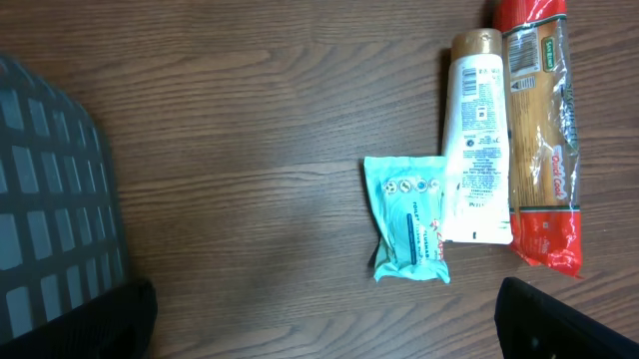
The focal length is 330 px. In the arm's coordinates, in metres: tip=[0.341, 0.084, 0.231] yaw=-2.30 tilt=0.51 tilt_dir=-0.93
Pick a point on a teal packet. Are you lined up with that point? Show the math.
Teal packet: pixel (404, 179)
Going straight down, the gripper lands at: (294, 223)
Offset right in the picture ≈ 0.109 m
Offset up in the picture ≈ 0.046 m
Picture right, in the arm's axes = (cos(yaw), sin(yaw)) = (cos(-2.30), sin(-2.30)) = (-0.666, -0.746)
Picture up, in the arm's axes = (-sin(yaw), cos(yaw)) = (0.746, -0.666)
Move = offset right × picture right + offset up × picture up = 0.109 × (-0.666, -0.746) + 0.046 × (0.746, -0.666) = (-0.038, -0.112) m
New position = tip + move = (0.341, 0.084) + (-0.038, -0.112) = (0.303, -0.028) m
Distance to move = √((-0.038)² + (-0.112)²) = 0.118 m
Lined up (within 0.02 m)? 0.118 ≥ 0.02, so no
